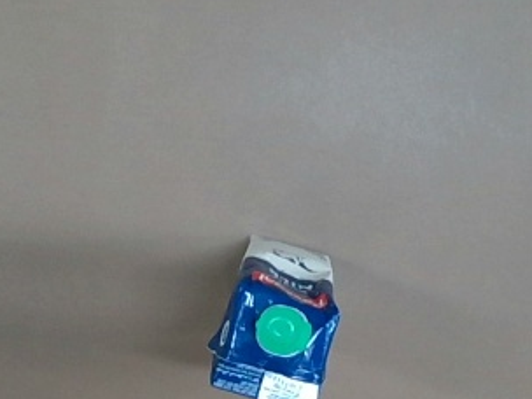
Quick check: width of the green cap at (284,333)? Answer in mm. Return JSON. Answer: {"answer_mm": 36}
